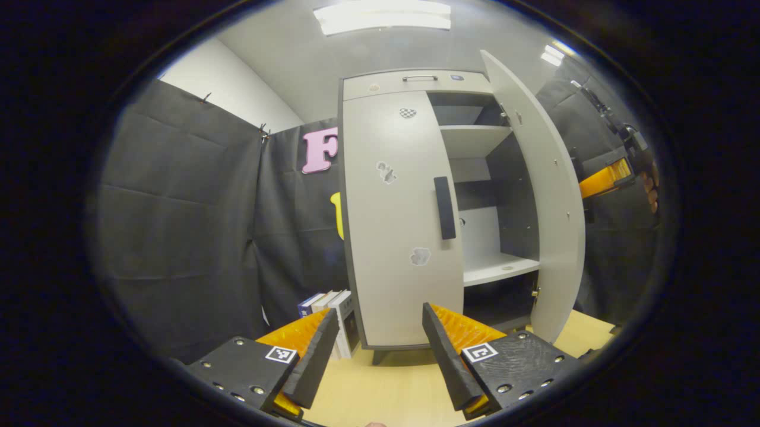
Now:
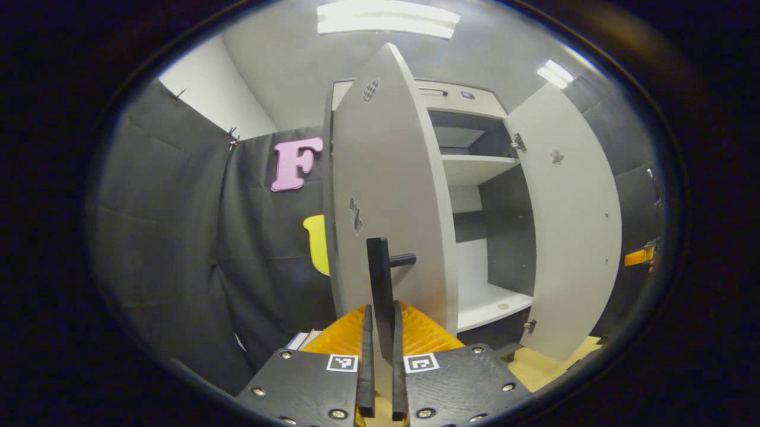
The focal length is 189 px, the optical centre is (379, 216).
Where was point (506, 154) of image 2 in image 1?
[501, 123]
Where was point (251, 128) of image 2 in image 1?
[279, 123]
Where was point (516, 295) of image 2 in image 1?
[524, 260]
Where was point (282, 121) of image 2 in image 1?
[306, 115]
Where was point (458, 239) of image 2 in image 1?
[463, 207]
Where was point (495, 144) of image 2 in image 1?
[492, 116]
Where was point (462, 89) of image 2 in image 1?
[453, 73]
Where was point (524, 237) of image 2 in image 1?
[525, 199]
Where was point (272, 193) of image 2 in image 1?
[303, 175]
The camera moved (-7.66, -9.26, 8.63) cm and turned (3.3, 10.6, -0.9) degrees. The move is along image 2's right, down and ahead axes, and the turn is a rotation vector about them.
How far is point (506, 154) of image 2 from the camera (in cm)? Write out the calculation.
Same point in image 1: (501, 123)
Lens distortion: too large to triangulate
Estimated depth ≈ 45.4 cm
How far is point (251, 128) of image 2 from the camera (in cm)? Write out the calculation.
Same point in image 1: (279, 123)
Lens distortion: too large to triangulate
Estimated depth ≈ 152.2 cm
